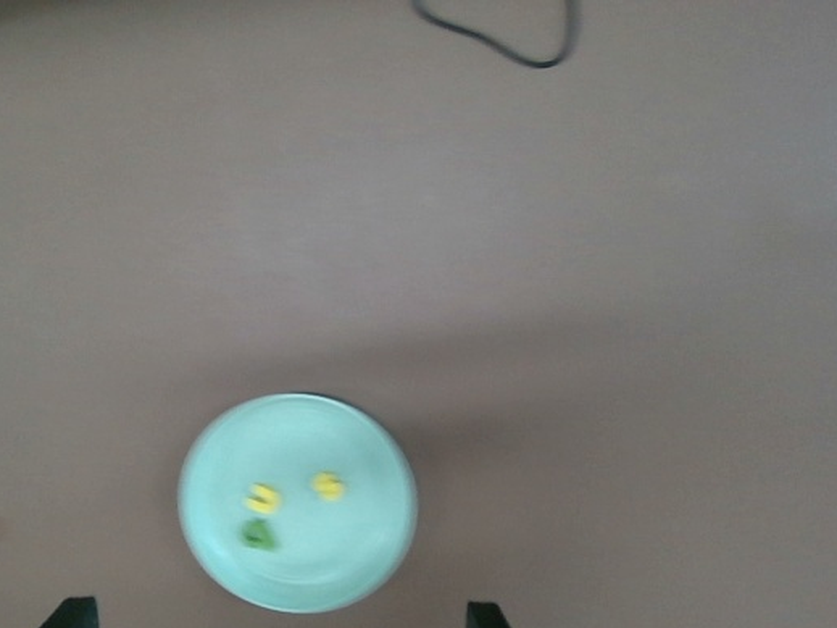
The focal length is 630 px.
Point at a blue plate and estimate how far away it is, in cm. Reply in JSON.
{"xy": [295, 485], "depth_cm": 56.0}
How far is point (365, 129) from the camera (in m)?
0.512
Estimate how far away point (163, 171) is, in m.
0.526
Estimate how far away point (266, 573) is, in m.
0.569
